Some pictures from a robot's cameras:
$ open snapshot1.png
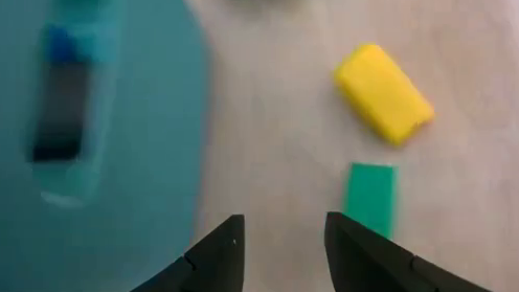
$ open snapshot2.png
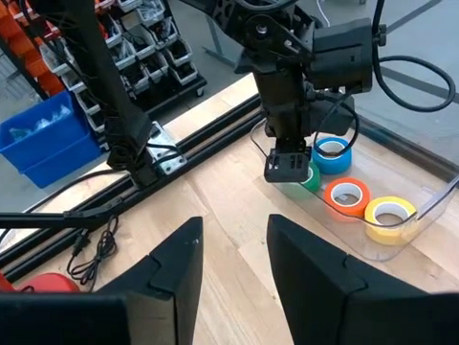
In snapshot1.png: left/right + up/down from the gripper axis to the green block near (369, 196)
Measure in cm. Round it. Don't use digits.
Three centimetres to the right / zero centimetres up
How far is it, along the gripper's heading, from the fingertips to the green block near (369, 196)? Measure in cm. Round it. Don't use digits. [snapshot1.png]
Two centimetres
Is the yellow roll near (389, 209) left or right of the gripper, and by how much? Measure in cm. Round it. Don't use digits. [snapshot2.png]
Twenty-four centimetres to the right
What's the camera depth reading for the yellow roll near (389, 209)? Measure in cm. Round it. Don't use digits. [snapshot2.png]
Forty-two centimetres
